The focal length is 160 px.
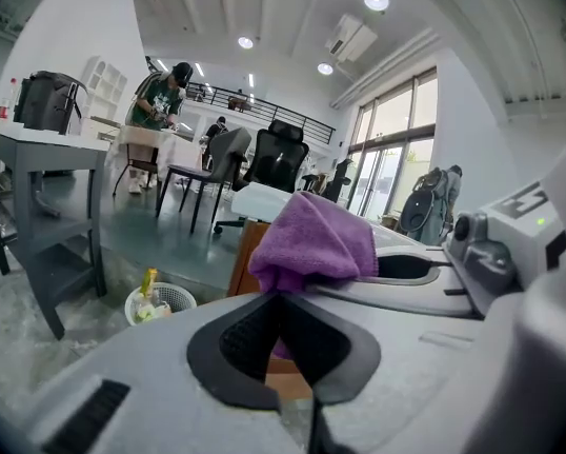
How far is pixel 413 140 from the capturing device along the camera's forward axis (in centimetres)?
267.0

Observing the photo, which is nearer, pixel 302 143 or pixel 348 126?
pixel 302 143

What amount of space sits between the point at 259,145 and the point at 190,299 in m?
1.323

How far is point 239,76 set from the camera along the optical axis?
4077 mm

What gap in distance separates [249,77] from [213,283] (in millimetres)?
6555

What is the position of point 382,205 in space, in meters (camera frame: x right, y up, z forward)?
(2.387, 0.471, 3.447)

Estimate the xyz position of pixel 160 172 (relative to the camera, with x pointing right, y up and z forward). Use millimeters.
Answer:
(-965, 414, 1014)

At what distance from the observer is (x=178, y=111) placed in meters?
1.232

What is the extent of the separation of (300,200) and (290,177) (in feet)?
4.567

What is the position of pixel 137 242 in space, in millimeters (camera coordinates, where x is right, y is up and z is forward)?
(-782, -102, 677)

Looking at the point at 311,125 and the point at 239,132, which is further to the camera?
the point at 311,125

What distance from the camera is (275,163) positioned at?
139.3cm

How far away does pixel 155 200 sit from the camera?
132.9cm

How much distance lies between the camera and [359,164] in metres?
4.396

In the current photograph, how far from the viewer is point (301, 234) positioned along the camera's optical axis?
99 millimetres

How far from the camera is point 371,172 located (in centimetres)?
388.9

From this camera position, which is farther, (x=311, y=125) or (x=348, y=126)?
(x=311, y=125)

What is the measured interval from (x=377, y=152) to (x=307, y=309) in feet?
16.541

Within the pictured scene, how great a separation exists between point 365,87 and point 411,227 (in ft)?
17.233

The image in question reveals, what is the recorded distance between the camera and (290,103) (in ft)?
16.086

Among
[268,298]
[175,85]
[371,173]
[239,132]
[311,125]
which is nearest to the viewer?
[268,298]

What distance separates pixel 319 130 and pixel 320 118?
46.0 cm

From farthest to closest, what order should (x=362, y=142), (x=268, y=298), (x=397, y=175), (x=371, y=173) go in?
(x=362, y=142), (x=371, y=173), (x=397, y=175), (x=268, y=298)
